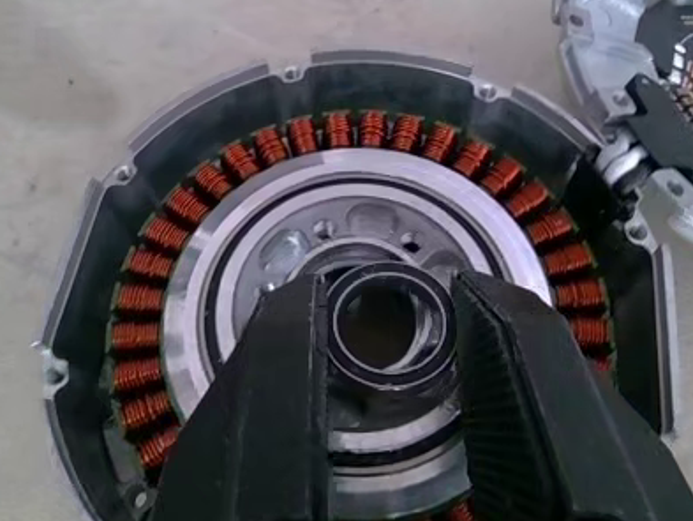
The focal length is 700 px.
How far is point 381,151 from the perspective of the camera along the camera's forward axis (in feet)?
0.41

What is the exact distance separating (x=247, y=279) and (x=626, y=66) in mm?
80

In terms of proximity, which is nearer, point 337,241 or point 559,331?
point 559,331

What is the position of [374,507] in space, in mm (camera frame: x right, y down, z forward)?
(4, 35, 100)

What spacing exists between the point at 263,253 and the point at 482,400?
0.05 meters

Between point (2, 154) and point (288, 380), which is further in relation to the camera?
point (2, 154)

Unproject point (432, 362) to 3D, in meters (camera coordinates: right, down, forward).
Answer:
(0.013, 0.015, 0.105)

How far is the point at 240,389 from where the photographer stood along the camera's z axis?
0.07 meters

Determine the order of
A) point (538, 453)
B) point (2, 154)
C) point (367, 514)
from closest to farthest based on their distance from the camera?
point (538, 453) < point (367, 514) < point (2, 154)

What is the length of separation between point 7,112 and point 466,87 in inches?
3.92

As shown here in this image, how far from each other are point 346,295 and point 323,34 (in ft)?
0.26

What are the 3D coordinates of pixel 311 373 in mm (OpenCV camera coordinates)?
(-4, 12, 72)

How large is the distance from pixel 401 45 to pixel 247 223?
0.07m

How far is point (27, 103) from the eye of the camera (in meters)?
0.15

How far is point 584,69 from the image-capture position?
0.12m

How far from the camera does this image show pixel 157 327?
112mm

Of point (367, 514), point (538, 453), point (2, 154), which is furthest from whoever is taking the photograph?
point (2, 154)

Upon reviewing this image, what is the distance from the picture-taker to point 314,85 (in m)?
0.13

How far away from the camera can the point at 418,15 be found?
16.3cm

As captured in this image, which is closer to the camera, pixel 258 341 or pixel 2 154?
pixel 258 341

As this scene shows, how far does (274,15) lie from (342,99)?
0.05 meters

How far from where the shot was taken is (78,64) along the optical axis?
0.16 m

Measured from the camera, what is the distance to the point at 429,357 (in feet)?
0.34
